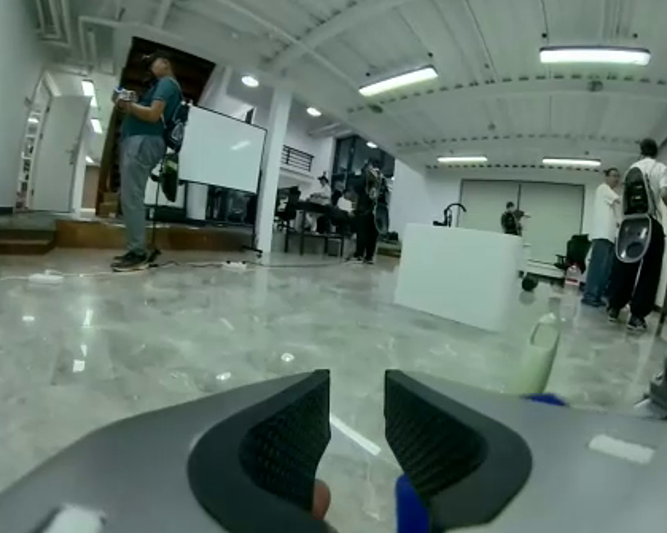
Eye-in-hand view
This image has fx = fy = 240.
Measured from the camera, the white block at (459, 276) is 1.30 m away.
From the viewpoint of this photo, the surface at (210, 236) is 2.97 m away.
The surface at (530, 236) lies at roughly 5.09 m from the camera.
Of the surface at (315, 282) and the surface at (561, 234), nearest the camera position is the surface at (315, 282).
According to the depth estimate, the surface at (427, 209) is 6.53 m from the camera.
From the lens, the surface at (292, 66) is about 2.91 m away.
